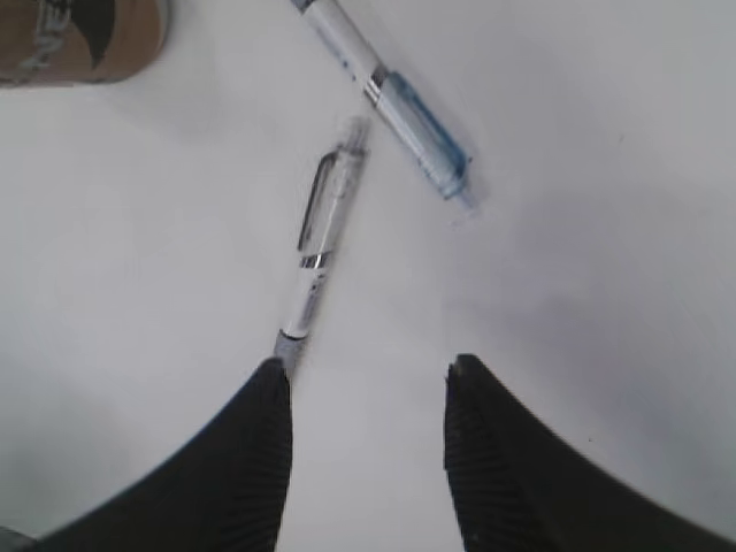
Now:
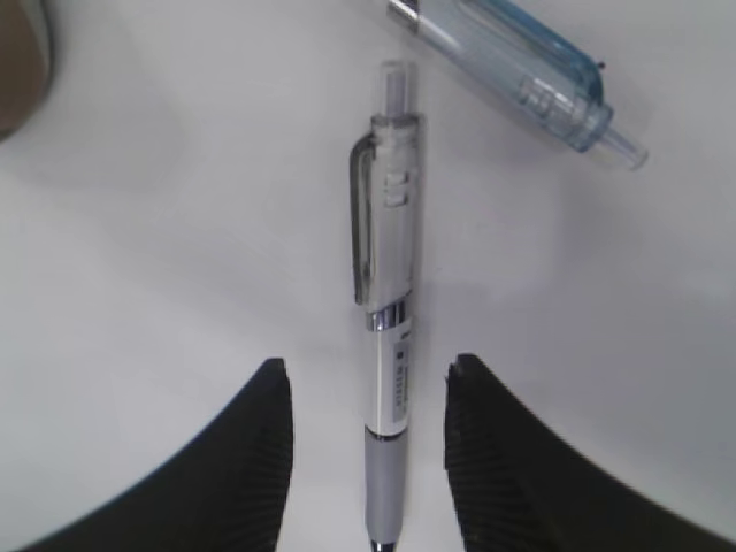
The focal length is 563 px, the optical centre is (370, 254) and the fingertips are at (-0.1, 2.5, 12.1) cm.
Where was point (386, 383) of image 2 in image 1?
[300, 303]
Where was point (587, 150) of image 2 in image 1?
[448, 199]
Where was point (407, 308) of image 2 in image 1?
[327, 261]
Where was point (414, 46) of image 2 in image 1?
[372, 114]
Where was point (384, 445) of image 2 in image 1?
[289, 342]
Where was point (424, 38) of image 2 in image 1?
[378, 113]
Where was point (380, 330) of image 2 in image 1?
[305, 268]
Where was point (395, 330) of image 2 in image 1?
[315, 271]
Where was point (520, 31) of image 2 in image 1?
[428, 128]
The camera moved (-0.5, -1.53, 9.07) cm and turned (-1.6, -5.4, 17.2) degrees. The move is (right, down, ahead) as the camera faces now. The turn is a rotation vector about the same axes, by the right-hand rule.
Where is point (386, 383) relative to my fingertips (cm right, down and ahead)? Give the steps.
Match in image 1: (300, 303)
Lens distortion: small
With the camera's turn undone = (300, 303) rotated by (1.6, 5.4, -17.2) degrees = (368, 298)
Parallax in y = 298 - 383 = -85 px
Pixels from centre = 298 - 254 = 44 px
Depth = (focal length × move down - pixels from centre × move ahead) / parallax = (563 × (-1.53) - 44 × 9.07) / (-85) = (-861.39 - 399.08) / (-85) = -1260.47 / (-85) = 14.8 cm
Right of the camera = (x - centre x) × depth / focal length = (386 - 370) × 14.8 / 563 = 0.4 cm
Down from the camera = (y - centre y) × depth / focal length = (383 - 254) × 14.8 / 563 = 3.4 cm
Offset = (right, down, depth) - fingertips = (0.4, 3.4, 14.8) - (-0.1, 2.5, 12.1) = (0.5, 0.9, 2.7) cm
Between the fingers? no
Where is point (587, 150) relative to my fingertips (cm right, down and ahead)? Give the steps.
Match in image 1: (448, 199)
Lens distortion: small
With the camera's turn undone = (448, 199) rotated by (1.6, 5.4, -17.2) degrees = (480, 153)
Parallax in x = 480 - 587 = -107 px
Pixels from centre = 480 - 370 = 110 px
Depth = (focal length × move right - pixels from centre × move ahead) / parallax = (563 × (-0.5) - 110 × 9.07) / (-107) = (-281.5 - 997.7) / (-107) = -1279.2 / (-107) = 12.0 cm
Right of the camera = (x - centre x) × depth / focal length = (587 - 370) × 12.0 / 563 = 4.6 cm
Down from the camera = (y - centre y) × depth / focal length = (150 - 254) × 12.0 / 563 = -2.2 cm
Offset = (right, down, depth) - fingertips = (4.6, -2.2, 12.0) - (-0.1, 2.5, 12.1) = (4.7, -4.7, -0.1) cm
Between the fingers? no
